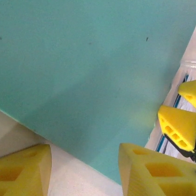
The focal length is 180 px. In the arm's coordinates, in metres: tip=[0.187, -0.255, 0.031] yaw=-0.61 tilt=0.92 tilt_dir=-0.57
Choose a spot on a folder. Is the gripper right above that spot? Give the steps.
Folder: pixel (63, 56)
Spot straight below the gripper: (65, 141)
Gap right in the picture ≈ 0.002 m
Gap up in the picture ≈ 0.048 m
Picture right, in the arm's axes = (cos(yaw), sin(yaw)) = (cos(-0.61), sin(-0.61)) = (0.820, -0.573)
Picture up, in the arm's axes = (-sin(yaw), cos(yaw)) = (0.573, 0.820)
Move = gap right * picture right + gap up * picture up = 0.002 * (0.820, -0.573) + 0.048 * (0.573, 0.820) = (0.029, 0.038) m
Goal = tip + move = (0.187, -0.255) + (0.029, 0.038) = (0.216, -0.217) m
Length of the move = sqrt(0.029^2 + 0.038^2) = 0.048 m
Lined up (within 0.02 m)? 0.048 >= 0.02, so no
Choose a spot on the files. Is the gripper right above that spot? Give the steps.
Files: pixel (159, 141)
Spot straight below the gripper: (65, 141)
Gap right in the picture ≈ 0.209 m
Gap up in the picture ≈ -0.143 m
Picture right, in the arm's axes = (cos(yaw), sin(yaw)) = (cos(-0.61), sin(-0.61)) = (0.820, -0.573)
Picture up, in the arm's axes = (-sin(yaw), cos(yaw)) = (0.573, 0.820)
Move = gap right * picture right + gap up * picture up = 0.209 * (0.820, -0.573) + (-0.143) * (0.573, 0.820) = (0.089, -0.237) m
Goal = tip + move = (0.187, -0.255) + (0.089, -0.237) = (0.276, -0.492) m
Length of the move = sqrt(0.089^2 + (-0.237)^2) = 0.253 m
Lined up (within 0.02 m)? 0.253 >= 0.02, so no
